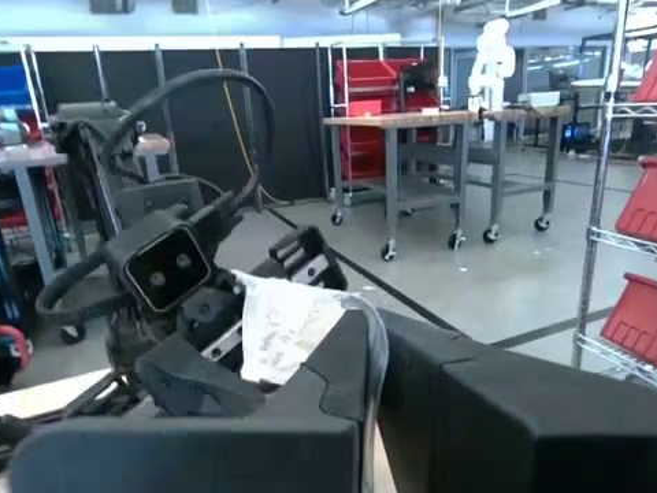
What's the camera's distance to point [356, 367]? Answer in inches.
Around 2.9 in.
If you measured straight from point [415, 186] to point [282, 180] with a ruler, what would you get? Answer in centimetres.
My estimate is 182.2 cm.
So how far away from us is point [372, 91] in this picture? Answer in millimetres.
4644 mm, roughly.
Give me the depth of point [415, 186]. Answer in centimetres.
368.8 cm from the camera.
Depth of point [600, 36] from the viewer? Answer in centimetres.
Depth: 516.6 cm.
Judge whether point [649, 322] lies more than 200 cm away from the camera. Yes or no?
no
